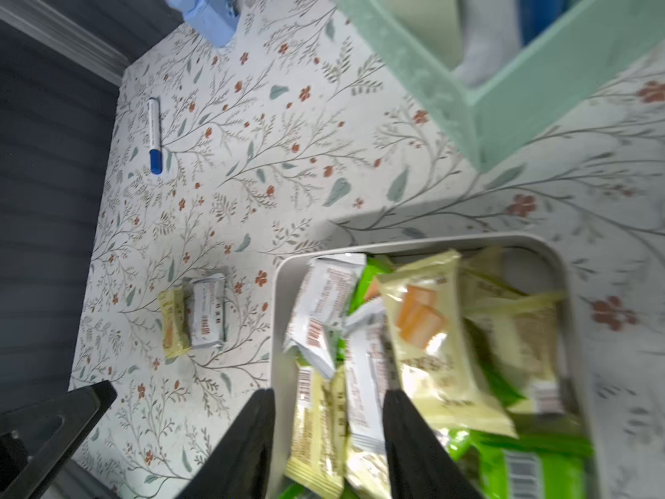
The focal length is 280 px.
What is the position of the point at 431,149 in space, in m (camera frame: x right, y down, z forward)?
(0.084, -0.080, 0.237)

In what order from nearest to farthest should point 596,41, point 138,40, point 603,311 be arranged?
1. point 596,41
2. point 603,311
3. point 138,40

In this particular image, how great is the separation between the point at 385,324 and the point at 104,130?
2.550 ft

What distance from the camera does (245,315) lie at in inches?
12.46

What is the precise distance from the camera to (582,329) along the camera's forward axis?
17.1 cm

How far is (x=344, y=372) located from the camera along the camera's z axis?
0.21m

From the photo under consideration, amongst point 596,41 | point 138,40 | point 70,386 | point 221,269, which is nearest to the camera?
point 596,41

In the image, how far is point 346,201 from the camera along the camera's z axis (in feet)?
0.89

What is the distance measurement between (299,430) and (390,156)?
0.734 ft

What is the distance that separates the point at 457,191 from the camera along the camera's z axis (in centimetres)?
22.0

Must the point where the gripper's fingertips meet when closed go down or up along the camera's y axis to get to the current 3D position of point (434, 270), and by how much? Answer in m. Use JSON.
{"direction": "up", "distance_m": 0.038}

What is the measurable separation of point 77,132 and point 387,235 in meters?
0.72

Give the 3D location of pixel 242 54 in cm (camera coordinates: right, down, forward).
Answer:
(-13.2, -26.7, 40.5)

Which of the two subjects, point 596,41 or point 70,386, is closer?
point 596,41

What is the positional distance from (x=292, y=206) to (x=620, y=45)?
0.26m

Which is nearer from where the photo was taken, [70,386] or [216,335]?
[216,335]

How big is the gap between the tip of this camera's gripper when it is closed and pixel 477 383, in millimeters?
84

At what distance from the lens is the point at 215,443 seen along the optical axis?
1.010 feet

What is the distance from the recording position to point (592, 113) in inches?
7.24

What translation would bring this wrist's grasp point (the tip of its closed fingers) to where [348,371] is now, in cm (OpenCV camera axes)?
(1.1, 2.7, 9.3)

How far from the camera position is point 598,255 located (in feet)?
0.56

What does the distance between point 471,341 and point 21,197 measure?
73.8 cm

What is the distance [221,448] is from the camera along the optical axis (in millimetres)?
68

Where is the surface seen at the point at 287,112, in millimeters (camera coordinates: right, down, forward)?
(-55, -155, 335)

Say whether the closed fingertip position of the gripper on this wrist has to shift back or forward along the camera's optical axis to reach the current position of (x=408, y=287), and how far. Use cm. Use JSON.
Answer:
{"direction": "forward", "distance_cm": 6.7}

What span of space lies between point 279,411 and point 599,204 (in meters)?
0.26
